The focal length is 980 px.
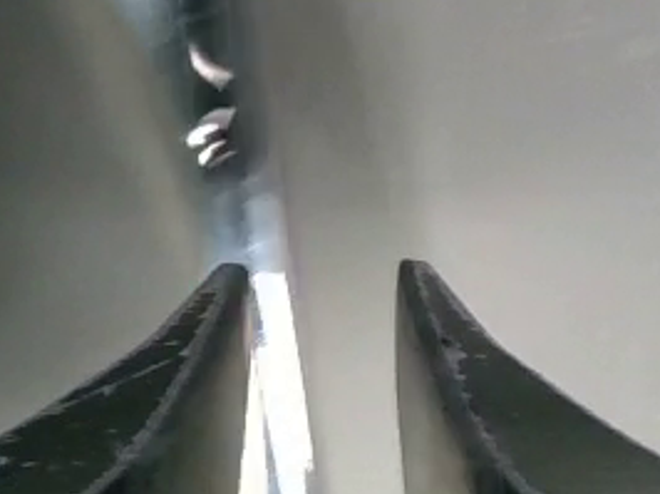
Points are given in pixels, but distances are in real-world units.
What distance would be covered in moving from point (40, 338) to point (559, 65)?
104 millimetres

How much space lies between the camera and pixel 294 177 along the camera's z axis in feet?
0.522

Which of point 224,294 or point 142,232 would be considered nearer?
point 224,294

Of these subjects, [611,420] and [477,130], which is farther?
[611,420]

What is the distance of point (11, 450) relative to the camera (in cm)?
8.1

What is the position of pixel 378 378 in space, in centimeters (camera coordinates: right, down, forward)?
(0.9, 2.4, 18.6)

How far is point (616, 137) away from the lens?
0.154 m

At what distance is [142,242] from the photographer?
6.59 inches

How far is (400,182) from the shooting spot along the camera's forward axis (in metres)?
0.160

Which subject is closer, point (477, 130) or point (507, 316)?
point (477, 130)

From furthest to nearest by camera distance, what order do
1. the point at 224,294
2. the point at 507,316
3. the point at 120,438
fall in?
the point at 507,316 > the point at 224,294 > the point at 120,438

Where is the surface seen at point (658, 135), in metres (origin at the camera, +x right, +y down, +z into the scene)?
(0.053, -0.018, 0.154)

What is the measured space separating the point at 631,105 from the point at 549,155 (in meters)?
0.015

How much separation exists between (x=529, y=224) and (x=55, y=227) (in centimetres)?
8.0

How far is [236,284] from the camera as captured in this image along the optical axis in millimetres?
134

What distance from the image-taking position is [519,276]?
171 mm

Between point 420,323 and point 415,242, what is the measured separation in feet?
0.171

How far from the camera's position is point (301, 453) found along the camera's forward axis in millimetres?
198

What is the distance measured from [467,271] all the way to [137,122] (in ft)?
0.203

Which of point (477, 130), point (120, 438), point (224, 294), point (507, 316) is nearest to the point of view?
point (120, 438)

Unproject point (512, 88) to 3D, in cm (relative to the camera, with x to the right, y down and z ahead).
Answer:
(2.8, -2.5, 14.9)

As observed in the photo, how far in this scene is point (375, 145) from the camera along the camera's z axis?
0.155m

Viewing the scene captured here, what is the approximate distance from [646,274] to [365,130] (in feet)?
0.189
